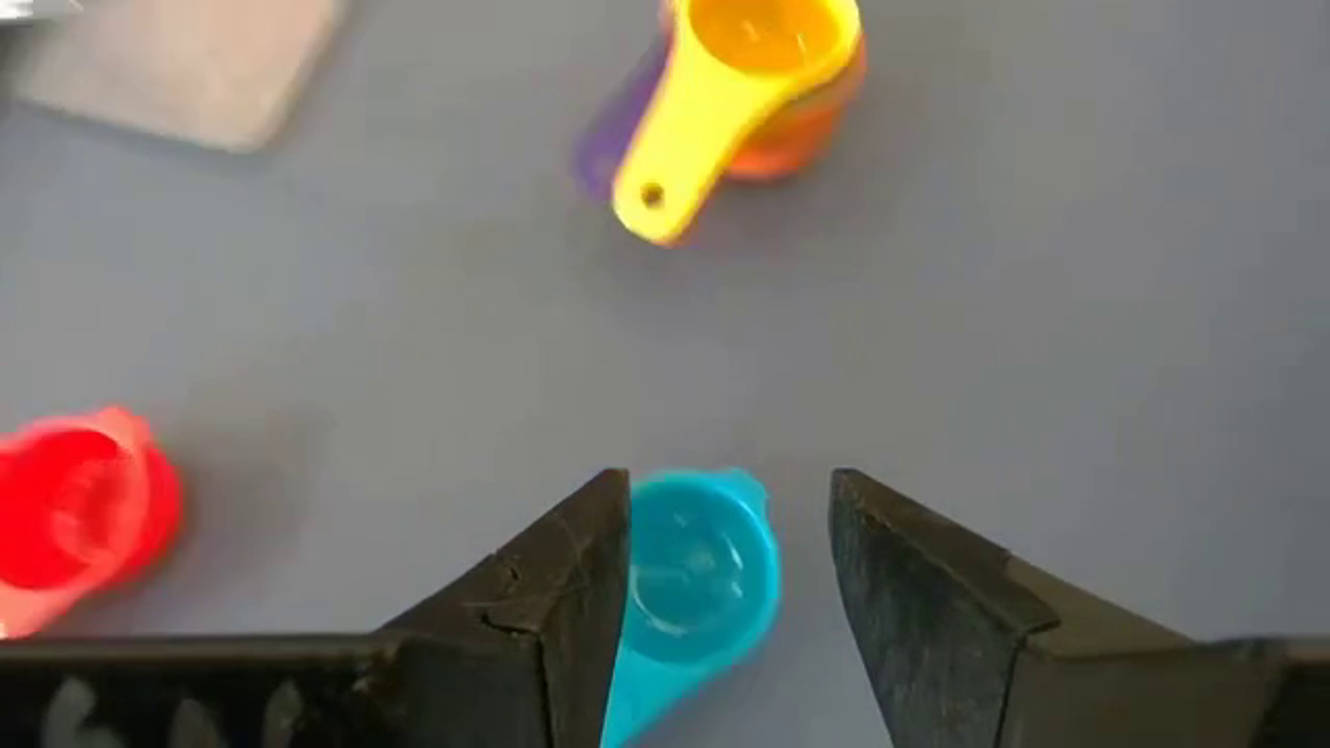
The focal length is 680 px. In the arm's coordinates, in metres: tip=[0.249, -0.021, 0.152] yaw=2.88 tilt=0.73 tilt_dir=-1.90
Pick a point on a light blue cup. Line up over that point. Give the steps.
Light blue cup: pixel (703, 564)
Where the gripper would land: (675, 586)
Offset right in the picture ≈ 0.011 m
Offset up in the picture ≈ 0.008 m
Picture right, in the arm's axes = (cos(yaw), sin(yaw)) = (cos(2.88), sin(2.88)) = (-0.966, 0.259)
Picture up, in the arm's axes = (-sin(yaw), cos(yaw)) = (-0.259, -0.966)
Move = offset right × picture right + offset up × picture up = 0.011 × (-0.966, 0.259) + 0.008 × (-0.259, -0.966) = (-0.013, -0.005) m
New position = tip + move = (0.249, -0.021) + (-0.013, -0.005) = (0.236, -0.026) m
Distance to move = √((-0.013)² + (-0.005)²) = 0.014 m
Lined up to begin with (within 0.02 m)? 0.014 < 0.02, so yes
